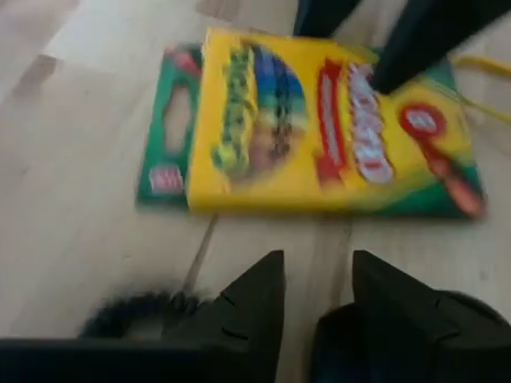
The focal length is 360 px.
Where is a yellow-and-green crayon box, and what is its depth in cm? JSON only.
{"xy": [312, 144], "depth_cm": 11.2}
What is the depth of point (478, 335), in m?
0.06
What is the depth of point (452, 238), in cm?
10.9
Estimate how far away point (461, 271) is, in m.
0.10
